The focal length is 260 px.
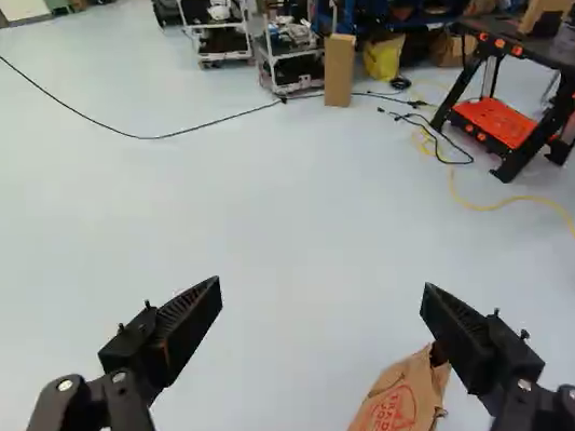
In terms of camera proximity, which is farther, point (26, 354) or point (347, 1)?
point (347, 1)

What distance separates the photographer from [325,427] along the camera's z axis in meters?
0.726

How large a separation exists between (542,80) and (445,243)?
2.423 meters

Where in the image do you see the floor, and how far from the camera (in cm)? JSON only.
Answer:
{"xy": [257, 252], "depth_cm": 118.8}

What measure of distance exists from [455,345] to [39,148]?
2546mm

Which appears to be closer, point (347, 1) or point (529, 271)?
point (529, 271)

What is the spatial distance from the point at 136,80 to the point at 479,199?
2.976m

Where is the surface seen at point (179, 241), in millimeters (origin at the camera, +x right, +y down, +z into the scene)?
(-500, 123, 1274)

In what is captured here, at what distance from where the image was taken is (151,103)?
227.8 centimetres

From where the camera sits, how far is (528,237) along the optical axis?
1.070 metres

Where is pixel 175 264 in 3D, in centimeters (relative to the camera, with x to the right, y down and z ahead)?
(-48.7, 21.5, 118.8)

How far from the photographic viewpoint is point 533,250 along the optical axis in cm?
102.1

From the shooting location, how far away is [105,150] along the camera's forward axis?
1842 millimetres

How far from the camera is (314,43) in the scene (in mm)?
2122

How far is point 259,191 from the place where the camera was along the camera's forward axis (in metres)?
1.460

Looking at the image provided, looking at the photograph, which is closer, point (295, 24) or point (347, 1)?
point (347, 1)

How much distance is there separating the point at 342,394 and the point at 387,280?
0.458 m

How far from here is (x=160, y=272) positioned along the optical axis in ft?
3.822

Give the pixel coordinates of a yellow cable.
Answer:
[505,202]
